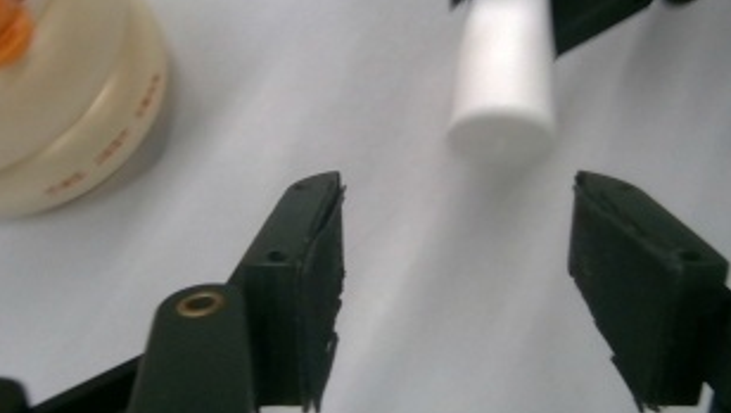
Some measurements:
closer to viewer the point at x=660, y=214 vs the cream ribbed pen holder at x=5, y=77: The point at x=660, y=214
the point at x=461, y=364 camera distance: 17.3 centimeters
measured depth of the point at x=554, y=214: 18.5 centimeters
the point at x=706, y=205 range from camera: 18.3 centimeters
